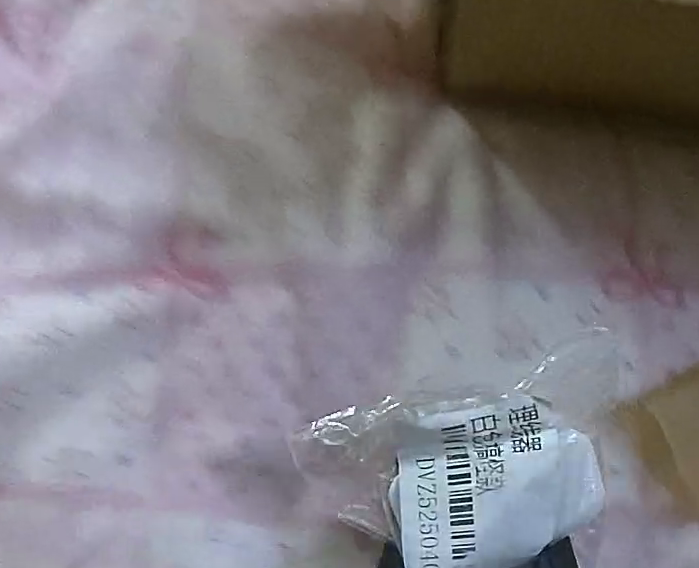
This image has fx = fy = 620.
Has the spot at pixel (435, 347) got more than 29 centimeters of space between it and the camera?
no

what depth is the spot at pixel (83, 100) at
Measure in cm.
16.5 centimeters

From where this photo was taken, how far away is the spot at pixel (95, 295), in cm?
15.6 centimeters

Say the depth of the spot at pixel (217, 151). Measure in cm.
16.1 centimeters

